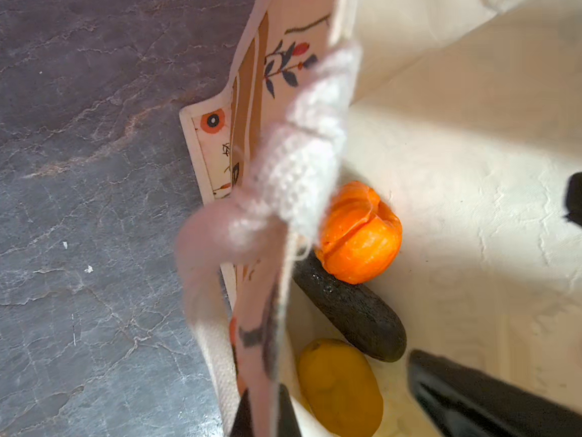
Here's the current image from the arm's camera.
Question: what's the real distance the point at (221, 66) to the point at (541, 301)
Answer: 32.1 centimetres

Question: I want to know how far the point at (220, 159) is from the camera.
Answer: 32.4 centimetres

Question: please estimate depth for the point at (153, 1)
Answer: 32.5 centimetres

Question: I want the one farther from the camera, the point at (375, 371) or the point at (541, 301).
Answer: The point at (375, 371)

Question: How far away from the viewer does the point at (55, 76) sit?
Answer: 29.6 centimetres

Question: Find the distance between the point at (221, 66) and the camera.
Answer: 33.7 centimetres

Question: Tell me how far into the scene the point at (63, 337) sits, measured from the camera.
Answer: 28.1 centimetres

